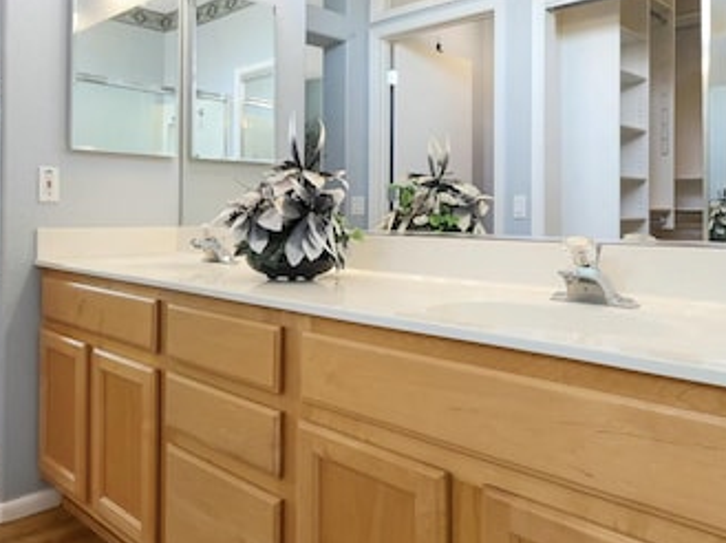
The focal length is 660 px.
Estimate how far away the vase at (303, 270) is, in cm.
165.5
